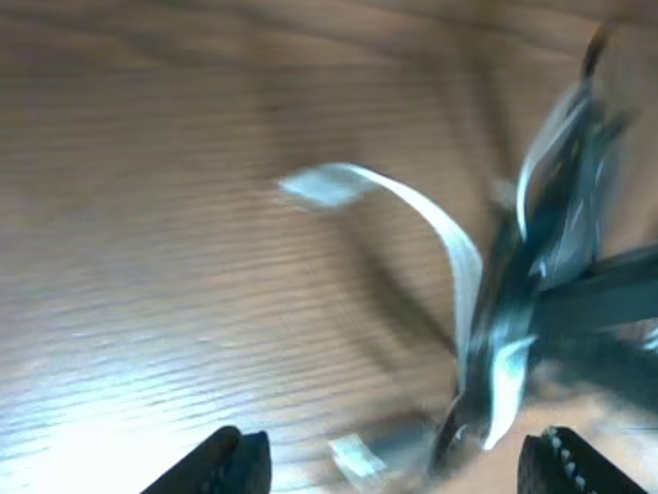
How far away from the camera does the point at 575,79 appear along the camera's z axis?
11.39 inches

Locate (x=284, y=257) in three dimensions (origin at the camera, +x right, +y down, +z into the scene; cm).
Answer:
(-1.7, 0.4, 23.5)

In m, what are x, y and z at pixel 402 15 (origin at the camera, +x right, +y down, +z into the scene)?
(0.033, -0.102, 0.254)

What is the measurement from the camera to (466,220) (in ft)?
0.871

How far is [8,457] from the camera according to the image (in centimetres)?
20.2

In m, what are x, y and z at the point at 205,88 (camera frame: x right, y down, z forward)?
(-0.045, -0.059, 0.224)

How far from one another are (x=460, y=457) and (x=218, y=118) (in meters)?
0.184

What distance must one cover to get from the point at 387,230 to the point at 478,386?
8.7 cm

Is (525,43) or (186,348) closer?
(186,348)

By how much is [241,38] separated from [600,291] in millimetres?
170

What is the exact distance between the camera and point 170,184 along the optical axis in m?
0.220

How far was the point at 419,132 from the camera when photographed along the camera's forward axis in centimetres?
25.7

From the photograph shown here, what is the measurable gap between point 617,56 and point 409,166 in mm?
147

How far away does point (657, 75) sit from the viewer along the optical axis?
31.1 cm

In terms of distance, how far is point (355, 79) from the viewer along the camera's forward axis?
0.246 meters

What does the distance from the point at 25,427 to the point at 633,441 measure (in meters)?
0.295

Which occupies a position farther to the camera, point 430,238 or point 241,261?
point 430,238

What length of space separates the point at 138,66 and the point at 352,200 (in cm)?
9.4

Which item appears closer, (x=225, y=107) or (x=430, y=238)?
(x=225, y=107)

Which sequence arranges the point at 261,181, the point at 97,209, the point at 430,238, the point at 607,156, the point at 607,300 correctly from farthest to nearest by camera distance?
the point at 607,156
the point at 430,238
the point at 261,181
the point at 97,209
the point at 607,300

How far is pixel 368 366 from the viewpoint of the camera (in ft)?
0.814

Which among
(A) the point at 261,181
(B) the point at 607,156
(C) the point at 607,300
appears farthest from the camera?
(B) the point at 607,156

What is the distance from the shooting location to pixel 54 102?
20.7 centimetres
